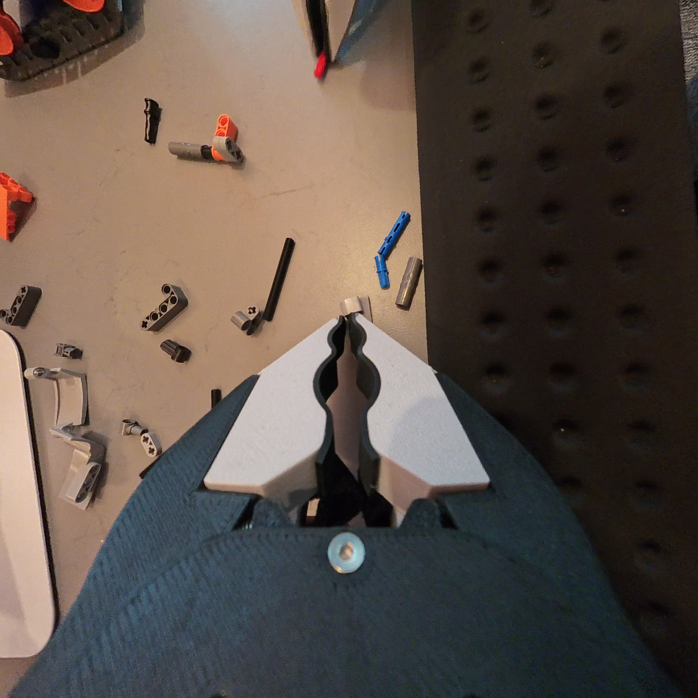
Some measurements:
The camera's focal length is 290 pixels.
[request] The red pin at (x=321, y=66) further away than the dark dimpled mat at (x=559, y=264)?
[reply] Yes
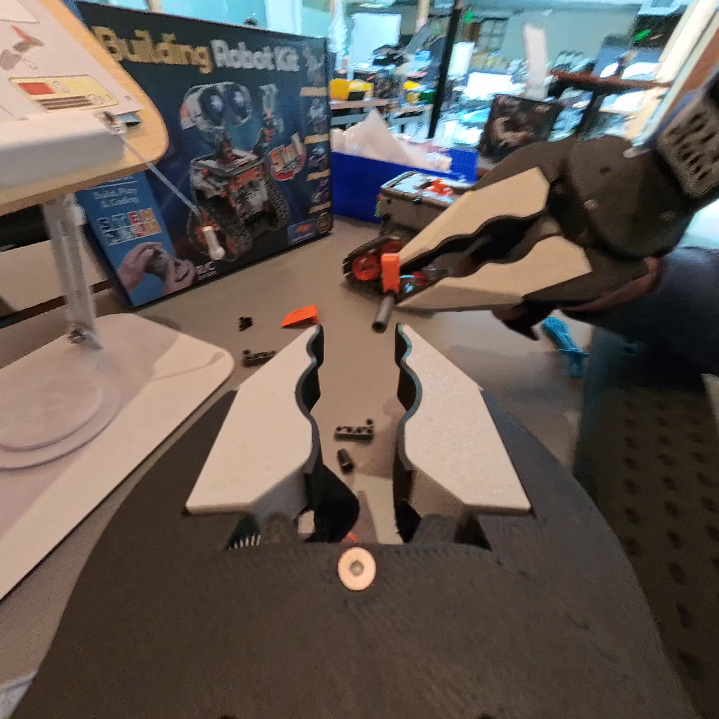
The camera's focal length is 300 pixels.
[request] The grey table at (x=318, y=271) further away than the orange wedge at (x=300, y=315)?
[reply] Yes
